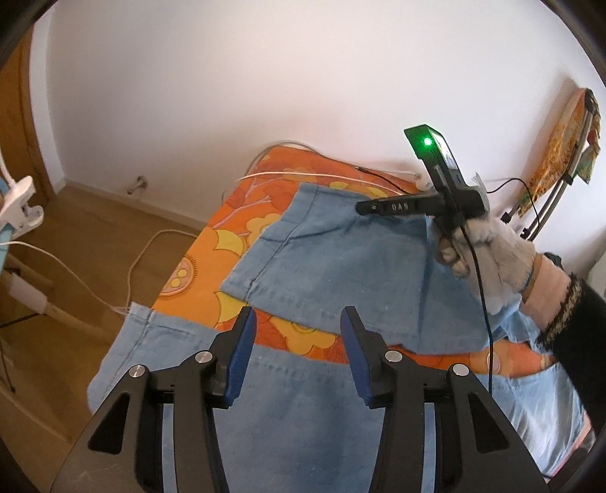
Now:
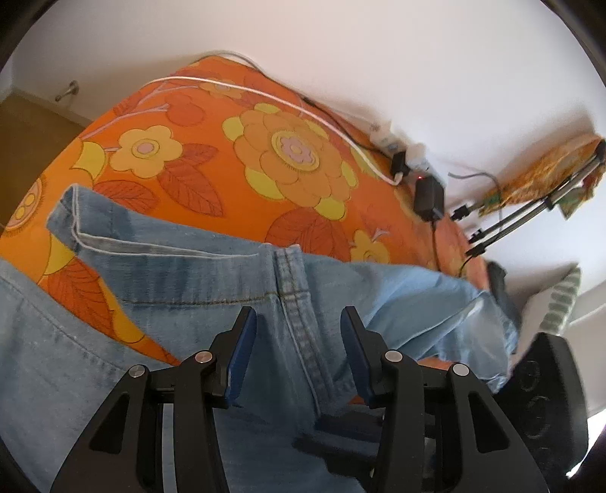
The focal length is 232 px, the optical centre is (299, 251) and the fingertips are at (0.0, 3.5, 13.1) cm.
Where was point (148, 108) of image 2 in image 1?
[255, 200]
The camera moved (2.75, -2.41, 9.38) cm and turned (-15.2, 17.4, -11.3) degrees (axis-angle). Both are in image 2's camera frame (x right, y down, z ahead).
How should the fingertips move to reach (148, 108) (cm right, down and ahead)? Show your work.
Match in image 1: (255, 200)
Lens distortion: too large to triangulate
Depth by eye ≈ 16.6 cm
Right of the camera ≈ -15.5 cm
Down from the camera ≈ -14.8 cm
From the fingertips = (right, down, depth) - fingertips = (-15.5, -14.8, 16.6) - (0.0, 3.5, 13.1) = (-15.5, -18.3, 3.5) cm
Between the fingers? no
